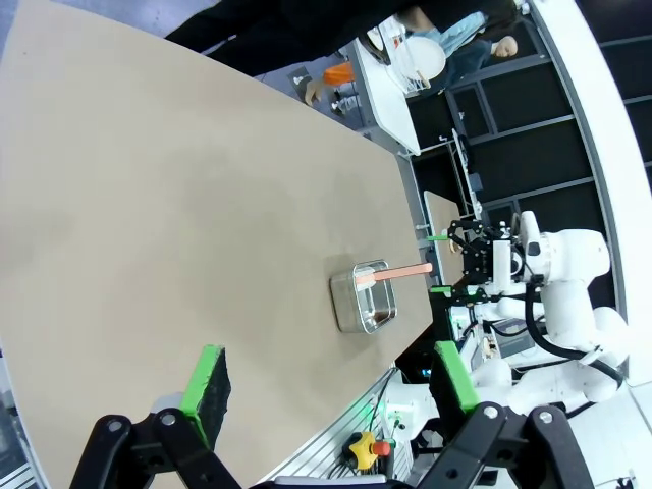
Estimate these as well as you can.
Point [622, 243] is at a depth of 3069 mm.
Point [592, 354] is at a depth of 562 mm.
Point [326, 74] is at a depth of 2603 mm.
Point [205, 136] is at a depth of 460 mm.
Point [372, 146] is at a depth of 1033 mm.
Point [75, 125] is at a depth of 295 mm.
